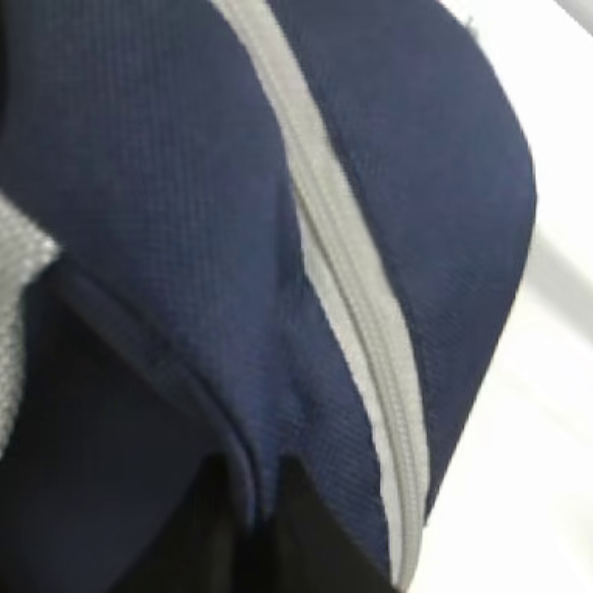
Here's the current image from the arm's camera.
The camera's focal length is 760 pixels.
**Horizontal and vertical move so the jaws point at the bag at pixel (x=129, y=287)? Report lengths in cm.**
left: 1.8, up: 4.3

